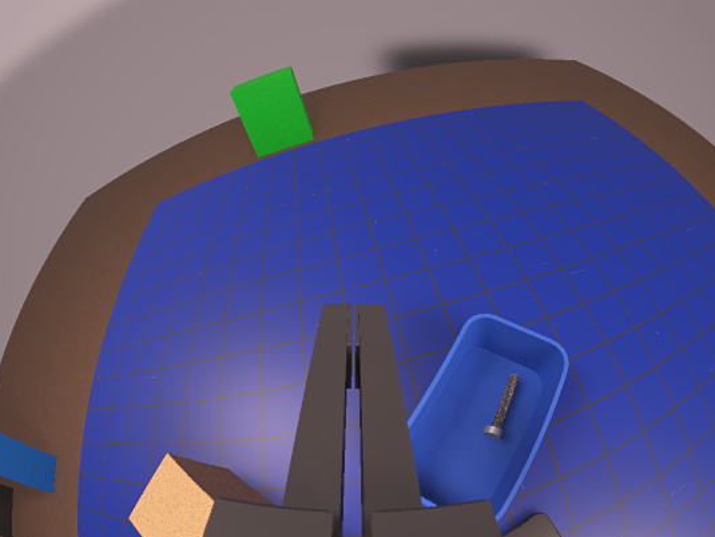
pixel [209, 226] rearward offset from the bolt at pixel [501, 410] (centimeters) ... 30.6
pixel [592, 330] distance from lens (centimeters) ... 26.8
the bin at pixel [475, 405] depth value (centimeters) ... 25.4
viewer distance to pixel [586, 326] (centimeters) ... 27.3
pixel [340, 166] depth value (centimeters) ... 56.4
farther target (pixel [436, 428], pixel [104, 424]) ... pixel [104, 424]
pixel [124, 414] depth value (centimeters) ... 31.4
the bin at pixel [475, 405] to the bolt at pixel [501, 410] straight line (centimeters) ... 2.8
